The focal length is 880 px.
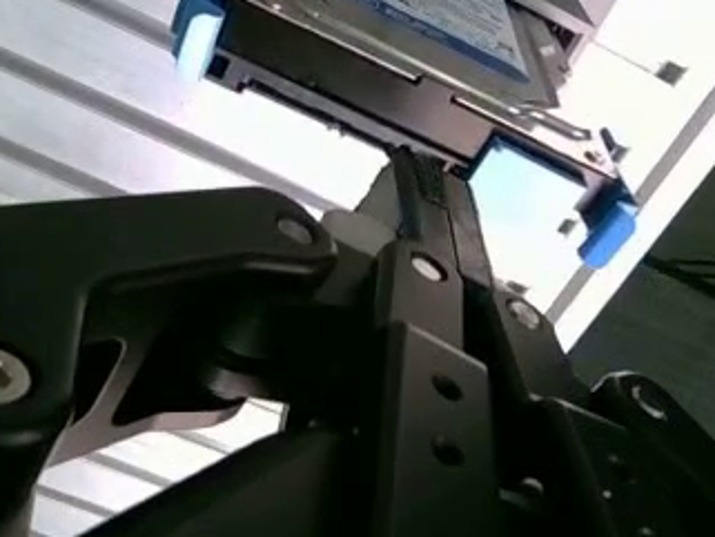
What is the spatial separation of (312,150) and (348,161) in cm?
1.6

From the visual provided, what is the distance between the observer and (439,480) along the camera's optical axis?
80mm

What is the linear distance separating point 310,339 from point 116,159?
0.963 feet

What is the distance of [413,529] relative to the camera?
0.07 metres

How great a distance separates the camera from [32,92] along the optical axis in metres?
0.37

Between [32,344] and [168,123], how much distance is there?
30.7cm

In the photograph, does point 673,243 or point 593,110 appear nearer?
point 593,110

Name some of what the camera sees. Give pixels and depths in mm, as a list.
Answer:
- disk (393,1): 236 mm

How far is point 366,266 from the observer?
125mm

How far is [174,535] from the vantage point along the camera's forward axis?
0.231ft

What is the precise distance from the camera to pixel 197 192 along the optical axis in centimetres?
11.2

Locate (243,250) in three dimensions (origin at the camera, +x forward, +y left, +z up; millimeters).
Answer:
(105, 14, 2)

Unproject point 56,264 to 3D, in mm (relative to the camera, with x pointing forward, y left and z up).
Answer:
(89, 30, 0)

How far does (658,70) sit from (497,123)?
17.8 cm

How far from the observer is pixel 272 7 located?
7.61 inches

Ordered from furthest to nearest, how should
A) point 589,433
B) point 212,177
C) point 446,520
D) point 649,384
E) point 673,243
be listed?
point 673,243 > point 212,177 > point 649,384 > point 589,433 > point 446,520

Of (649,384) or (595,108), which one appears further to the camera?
(595,108)

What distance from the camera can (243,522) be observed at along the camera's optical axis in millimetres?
75
